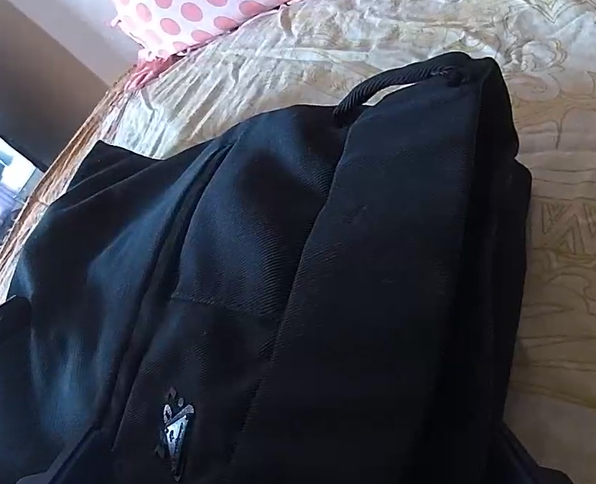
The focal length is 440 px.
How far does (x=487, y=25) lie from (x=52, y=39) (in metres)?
0.860

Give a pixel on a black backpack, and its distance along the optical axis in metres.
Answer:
[278,380], 0.096 metres

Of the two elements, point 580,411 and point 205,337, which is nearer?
point 580,411

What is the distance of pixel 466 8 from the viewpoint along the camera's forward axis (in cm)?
23.2

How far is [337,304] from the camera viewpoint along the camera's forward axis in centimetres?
10.0

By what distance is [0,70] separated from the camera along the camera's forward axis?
0.837 metres

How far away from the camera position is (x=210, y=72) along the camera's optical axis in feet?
1.337

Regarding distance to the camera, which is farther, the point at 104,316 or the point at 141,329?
the point at 104,316

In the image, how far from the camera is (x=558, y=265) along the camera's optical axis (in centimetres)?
11.9

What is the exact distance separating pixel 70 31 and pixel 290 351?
876mm

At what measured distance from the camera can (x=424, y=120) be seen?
11.7 cm

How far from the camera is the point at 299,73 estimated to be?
291mm

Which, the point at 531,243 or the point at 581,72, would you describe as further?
the point at 581,72

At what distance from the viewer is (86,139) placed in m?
0.593

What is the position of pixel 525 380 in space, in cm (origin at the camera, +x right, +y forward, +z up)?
(6.3, 10.7, -3.6)

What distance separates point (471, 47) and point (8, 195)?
136.54 inches

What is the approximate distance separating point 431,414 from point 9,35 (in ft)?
3.491

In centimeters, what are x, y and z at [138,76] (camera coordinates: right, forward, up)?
(-22.3, 57.6, 24.2)
